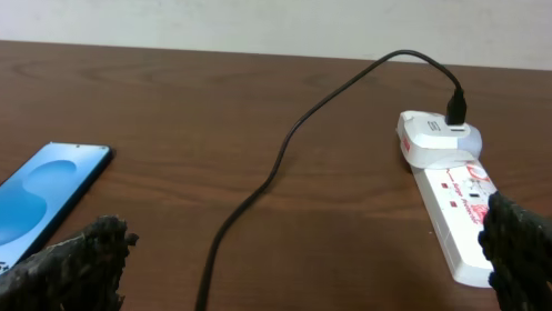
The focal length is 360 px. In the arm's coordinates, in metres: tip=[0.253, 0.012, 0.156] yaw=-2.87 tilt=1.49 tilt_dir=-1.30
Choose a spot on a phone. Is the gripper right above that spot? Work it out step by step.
Phone: pixel (11, 223)
Going straight down, the gripper lands: below the image
Offset right in the image ≈ -0.214 m
Offset up in the image ≈ 0.133 m
Image right, in the arm's axes = (cos(yaw), sin(yaw)) = (cos(-2.87), sin(-2.87)) = (-0.963, -0.268)
Image up, in the arm's axes = (-sin(yaw), cos(yaw)) = (0.268, -0.963)
Move = offset right · image right + offset up · image up = -0.214 · (-0.963, -0.268) + 0.133 · (0.268, -0.963) = (0.242, -0.071) m
Target = tip + move = (0.253, 0.012) + (0.242, -0.071) = (0.495, -0.059) m
Length of the move = √(0.242² + (-0.071)²) = 0.252 m
Lined up (within 0.02 m)? 0.252 ≥ 0.02, so no
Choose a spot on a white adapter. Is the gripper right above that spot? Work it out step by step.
White adapter: pixel (441, 148)
Going straight down, the gripper lands: below the image
Offset right in the image ≈ 0.137 m
Offset up in the image ≈ 0.197 m
Image right, in the arm's axes = (cos(yaw), sin(yaw)) = (cos(-2.87), sin(-2.87)) = (-0.963, -0.268)
Image up, in the arm's axes = (-sin(yaw), cos(yaw)) = (0.268, -0.963)
Move = offset right · image right + offset up · image up = 0.137 · (-0.963, -0.268) + 0.197 · (0.268, -0.963) = (-0.079, -0.226) m
Target = tip + move = (0.253, 0.012) + (-0.079, -0.226) = (0.174, -0.214) m
Length of the move = √((-0.079)² + (-0.226)²) = 0.239 m
Lined up (within 0.02 m)? 0.239 ≥ 0.02, so no
